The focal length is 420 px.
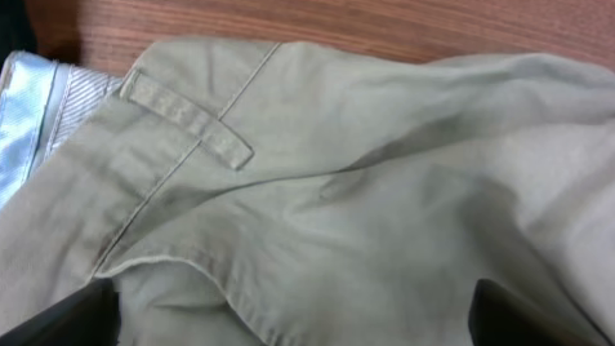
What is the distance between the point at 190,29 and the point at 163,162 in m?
0.064

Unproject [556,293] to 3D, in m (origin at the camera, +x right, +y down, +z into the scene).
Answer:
(0.118, 0.057, 0.202)

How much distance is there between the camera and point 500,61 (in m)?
0.209

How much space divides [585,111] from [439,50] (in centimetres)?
8.7

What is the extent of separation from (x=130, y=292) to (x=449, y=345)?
14.9 cm

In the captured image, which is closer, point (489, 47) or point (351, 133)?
point (351, 133)

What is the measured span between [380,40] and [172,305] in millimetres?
159

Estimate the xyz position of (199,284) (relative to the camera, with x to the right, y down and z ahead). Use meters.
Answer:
(-0.046, 0.047, 0.179)

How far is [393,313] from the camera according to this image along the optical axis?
0.201 meters

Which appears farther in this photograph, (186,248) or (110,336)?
(186,248)

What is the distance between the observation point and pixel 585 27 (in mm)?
240

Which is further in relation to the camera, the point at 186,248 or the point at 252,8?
the point at 252,8

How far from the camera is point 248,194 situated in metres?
0.189

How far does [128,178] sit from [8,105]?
5.0 centimetres

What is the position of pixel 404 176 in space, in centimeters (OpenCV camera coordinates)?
(4.5, 0.1, 19.8)

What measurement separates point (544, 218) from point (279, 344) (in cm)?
13.2

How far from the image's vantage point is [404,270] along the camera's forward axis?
20.1 cm

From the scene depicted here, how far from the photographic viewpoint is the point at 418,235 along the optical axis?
0.659ft

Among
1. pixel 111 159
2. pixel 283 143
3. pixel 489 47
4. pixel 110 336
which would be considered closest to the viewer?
pixel 110 336

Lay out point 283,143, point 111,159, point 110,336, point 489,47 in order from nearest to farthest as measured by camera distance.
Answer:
point 110,336
point 111,159
point 283,143
point 489,47

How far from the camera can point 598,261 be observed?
198 mm

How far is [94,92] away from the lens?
168 millimetres

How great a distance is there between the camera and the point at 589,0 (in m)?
0.241
